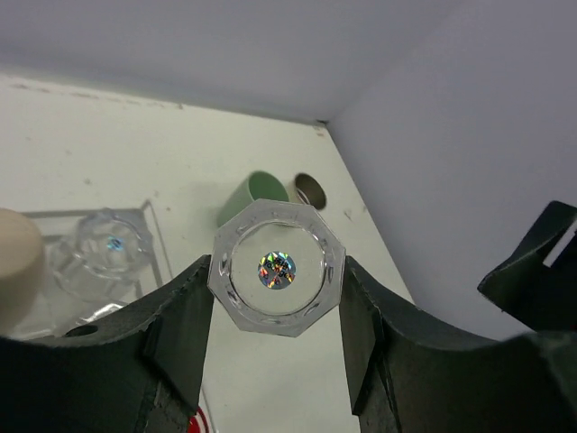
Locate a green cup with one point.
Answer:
[257, 193]

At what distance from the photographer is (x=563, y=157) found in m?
0.67

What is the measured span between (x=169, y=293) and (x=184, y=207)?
0.45m

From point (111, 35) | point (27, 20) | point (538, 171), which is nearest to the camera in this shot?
point (27, 20)

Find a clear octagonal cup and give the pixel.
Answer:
(277,269)

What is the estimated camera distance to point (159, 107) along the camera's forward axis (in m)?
0.59

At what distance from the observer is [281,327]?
0.404 ft

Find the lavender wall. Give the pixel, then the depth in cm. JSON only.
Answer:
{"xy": [433, 135], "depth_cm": 82.5}

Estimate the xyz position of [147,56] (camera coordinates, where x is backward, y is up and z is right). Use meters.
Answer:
(-0.549, 0.257, -0.231)

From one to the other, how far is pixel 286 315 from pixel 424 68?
0.86m

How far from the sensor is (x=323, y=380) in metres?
0.55

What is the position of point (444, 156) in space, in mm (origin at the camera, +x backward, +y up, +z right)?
(-811, 146, 349)

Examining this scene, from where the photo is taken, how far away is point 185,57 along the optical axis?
58.2cm

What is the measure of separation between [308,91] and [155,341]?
810mm

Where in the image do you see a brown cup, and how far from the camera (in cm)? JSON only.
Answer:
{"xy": [311, 188], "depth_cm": 65.0}

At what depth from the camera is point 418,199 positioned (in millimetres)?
860

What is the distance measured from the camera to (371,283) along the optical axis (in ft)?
0.34

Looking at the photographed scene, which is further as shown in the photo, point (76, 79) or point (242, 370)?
point (76, 79)

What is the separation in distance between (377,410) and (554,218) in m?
0.29

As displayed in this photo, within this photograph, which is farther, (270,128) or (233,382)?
(270,128)

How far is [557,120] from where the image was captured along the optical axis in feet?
2.19
